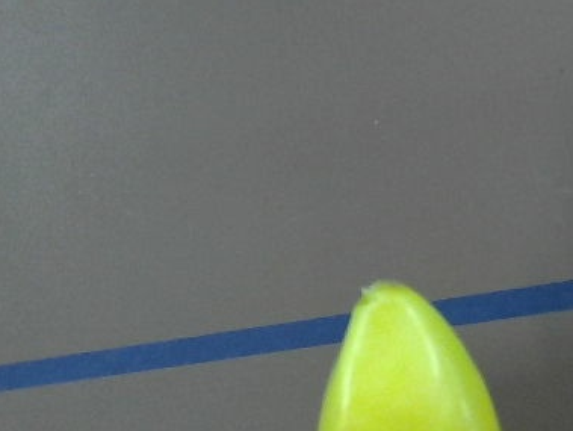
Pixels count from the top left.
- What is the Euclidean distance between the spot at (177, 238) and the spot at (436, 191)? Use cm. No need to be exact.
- My estimate is 10 centimetres.
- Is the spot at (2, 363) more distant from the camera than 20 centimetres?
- Yes.
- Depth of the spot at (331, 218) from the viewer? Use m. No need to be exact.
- That's 0.27 metres.
